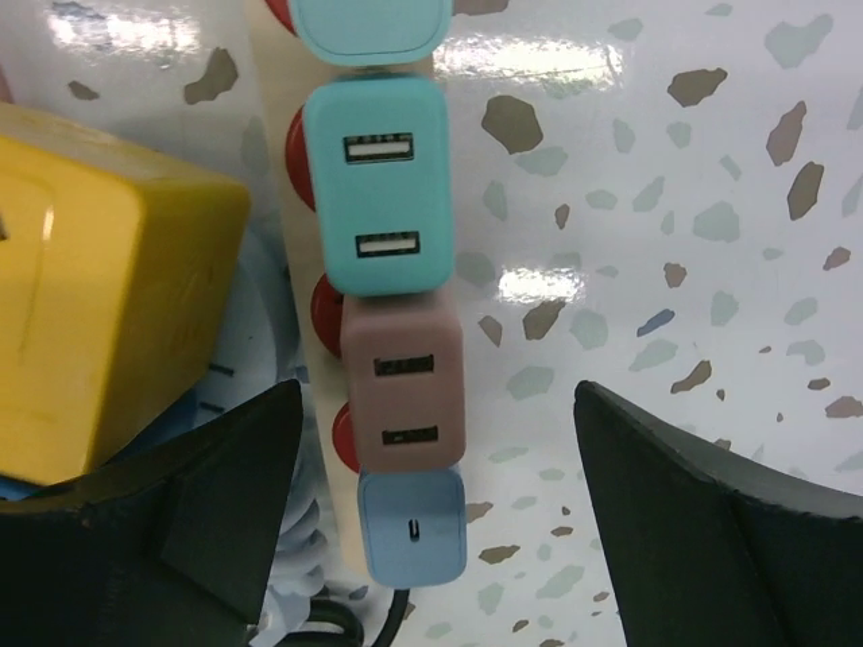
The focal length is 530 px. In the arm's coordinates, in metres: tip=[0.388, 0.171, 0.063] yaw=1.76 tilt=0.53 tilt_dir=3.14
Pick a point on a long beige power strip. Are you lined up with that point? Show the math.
Long beige power strip: pixel (318, 337)
Where the gripper would land: (437, 395)
Error right in the picture ≈ -0.034 m
Error up in the picture ≈ 0.011 m
Picture right, in the arm's axes = (cos(yaw), sin(yaw)) = (cos(1.76), sin(1.76)) = (-0.188, 0.982)
Picture up, in the arm's axes = (-sin(yaw), cos(yaw)) = (-0.982, -0.188)
Move = error right * picture right + error up * picture up = -0.034 * (-0.188, 0.982) + 0.011 * (-0.982, -0.188) = (-0.004, -0.035) m
Goal = tip + move = (0.388, 0.171) + (-0.004, -0.035) = (0.384, 0.136) m
Distance to move = sqrt((-0.004)^2 + (-0.035)^2) = 0.035 m
Lined up (within 0.02 m)? 0.035 >= 0.02, so no
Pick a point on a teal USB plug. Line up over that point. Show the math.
Teal USB plug: pixel (375, 189)
Where the gripper would land: (437, 395)
Error right in the picture ≈ -0.014 m
Error up in the picture ≈ 0.059 m
Picture right, in the arm's axes = (cos(yaw), sin(yaw)) = (cos(1.76), sin(1.76)) = (-0.188, 0.982)
Picture up, in the arm's axes = (-sin(yaw), cos(yaw)) = (-0.982, -0.188)
Move = error right * picture right + error up * picture up = -0.014 * (-0.188, 0.982) + 0.059 * (-0.982, -0.188) = (-0.055, -0.025) m
Goal = tip + move = (0.388, 0.171) + (-0.055, -0.025) = (0.333, 0.146) m
Distance to move = sqrt((-0.055)^2 + (-0.025)^2) = 0.060 m
Lined up already (within 0.02 m)? 0.060 >= 0.02, so no
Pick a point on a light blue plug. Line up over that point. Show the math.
Light blue plug: pixel (410, 526)
Where the gripper would land: (437, 395)
Error right in the picture ≈ -0.008 m
Error up in the picture ≈ -0.028 m
Picture right, in the arm's axes = (cos(yaw), sin(yaw)) = (cos(1.76), sin(1.76)) = (-0.188, 0.982)
Picture up, in the arm's axes = (-sin(yaw), cos(yaw)) = (-0.982, -0.188)
Move = error right * picture right + error up * picture up = -0.008 * (-0.188, 0.982) + (-0.028) * (-0.982, -0.188) = (0.029, -0.003) m
Goal = tip + move = (0.388, 0.171) + (0.029, -0.003) = (0.417, 0.168) m
Distance to move = sqrt(0.029^2 + (-0.003)^2) = 0.029 m
Lined up already (within 0.02 m)? 0.029 >= 0.02, so no
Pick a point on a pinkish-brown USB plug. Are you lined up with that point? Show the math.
Pinkish-brown USB plug: pixel (401, 384)
Where the gripper would land: (437, 395)
Error right in the picture ≈ -0.011 m
Error up in the picture ≈ 0.018 m
Picture right, in the arm's axes = (cos(yaw), sin(yaw)) = (cos(1.76), sin(1.76)) = (-0.188, 0.982)
Picture up, in the arm's axes = (-sin(yaw), cos(yaw)) = (-0.982, -0.188)
Move = error right * picture right + error up * picture up = -0.011 * (-0.188, 0.982) + 0.018 * (-0.982, -0.188) = (-0.016, -0.014) m
Goal = tip + move = (0.388, 0.171) + (-0.016, -0.014) = (0.372, 0.157) m
Distance to move = sqrt((-0.016)^2 + (-0.014)^2) = 0.021 m
Lined up (within 0.02 m)? 0.021 >= 0.02, so no
